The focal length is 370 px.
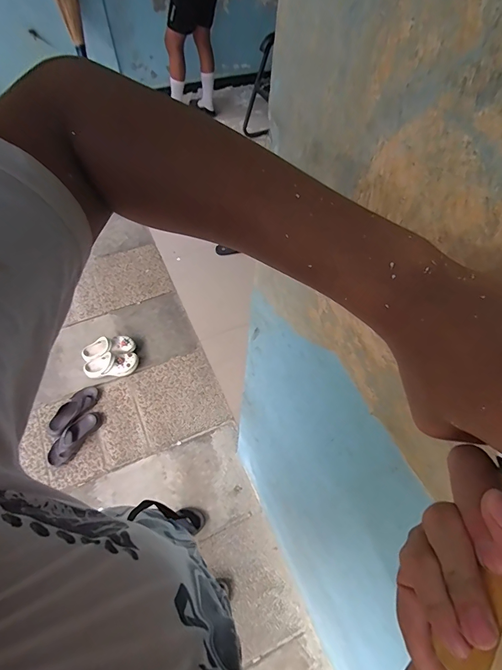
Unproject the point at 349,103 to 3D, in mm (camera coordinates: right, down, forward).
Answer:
(76, -178, 283)

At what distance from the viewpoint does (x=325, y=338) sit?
0.46m

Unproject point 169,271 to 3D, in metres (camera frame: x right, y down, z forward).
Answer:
(-0.503, -0.390, 2.261)

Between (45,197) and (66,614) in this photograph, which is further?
(45,197)

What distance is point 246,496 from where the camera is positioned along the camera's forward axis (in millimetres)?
1543

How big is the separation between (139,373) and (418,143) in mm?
1761

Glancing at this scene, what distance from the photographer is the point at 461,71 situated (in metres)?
0.20

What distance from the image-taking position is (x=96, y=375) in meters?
1.78

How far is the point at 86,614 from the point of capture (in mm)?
185

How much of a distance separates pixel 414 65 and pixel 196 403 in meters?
1.68

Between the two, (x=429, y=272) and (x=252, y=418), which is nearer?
(x=429, y=272)

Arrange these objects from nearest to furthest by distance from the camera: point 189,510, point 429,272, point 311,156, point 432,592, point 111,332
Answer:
point 432,592 < point 429,272 < point 311,156 < point 189,510 < point 111,332

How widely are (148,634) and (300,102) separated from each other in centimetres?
41.7

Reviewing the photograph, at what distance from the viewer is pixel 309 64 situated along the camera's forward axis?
0.31 m

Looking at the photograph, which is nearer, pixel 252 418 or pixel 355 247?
pixel 355 247

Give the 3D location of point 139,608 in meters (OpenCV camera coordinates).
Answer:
(-0.064, 0.156, 0.210)

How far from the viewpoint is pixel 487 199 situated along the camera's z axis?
0.701 ft

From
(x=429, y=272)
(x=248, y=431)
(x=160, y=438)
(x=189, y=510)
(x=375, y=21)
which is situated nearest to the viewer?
(x=429, y=272)

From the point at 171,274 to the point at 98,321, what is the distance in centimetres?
51.8

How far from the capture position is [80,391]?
1717 mm

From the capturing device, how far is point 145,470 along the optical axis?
1.59m

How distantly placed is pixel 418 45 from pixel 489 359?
190mm

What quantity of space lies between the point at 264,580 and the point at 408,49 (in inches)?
63.92
